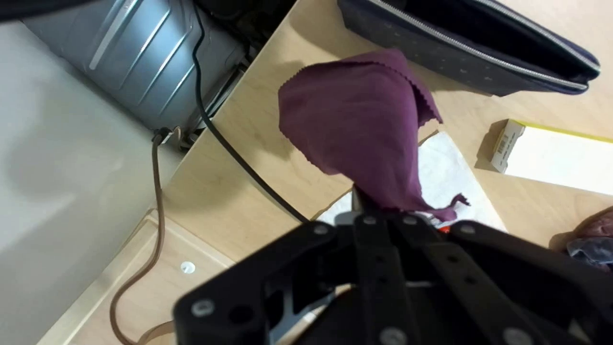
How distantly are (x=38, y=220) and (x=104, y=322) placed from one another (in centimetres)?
26.9

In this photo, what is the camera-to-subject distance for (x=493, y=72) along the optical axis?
251 mm

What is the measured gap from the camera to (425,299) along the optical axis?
0.299 feet

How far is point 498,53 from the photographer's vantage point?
0.738 ft

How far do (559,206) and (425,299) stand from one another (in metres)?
0.40

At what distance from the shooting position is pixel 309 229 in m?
0.12

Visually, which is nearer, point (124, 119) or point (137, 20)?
point (137, 20)

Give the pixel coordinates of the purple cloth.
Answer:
(354, 120)

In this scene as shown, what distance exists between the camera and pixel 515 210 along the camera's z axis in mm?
403

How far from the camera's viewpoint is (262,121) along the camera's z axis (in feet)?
1.23

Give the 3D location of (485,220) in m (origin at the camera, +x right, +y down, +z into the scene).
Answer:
(0.204, 0.054, 0.405)

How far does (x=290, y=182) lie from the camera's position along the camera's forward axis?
401mm

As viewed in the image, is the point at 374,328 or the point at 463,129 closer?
the point at 374,328

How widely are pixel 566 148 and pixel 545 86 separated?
0.14 m

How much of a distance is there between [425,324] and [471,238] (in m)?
0.04

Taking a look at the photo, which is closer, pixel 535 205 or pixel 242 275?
pixel 242 275

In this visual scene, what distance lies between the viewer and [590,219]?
40.4 centimetres

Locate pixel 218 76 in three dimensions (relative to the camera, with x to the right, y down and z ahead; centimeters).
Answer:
(-23.5, -25.2, 91.8)
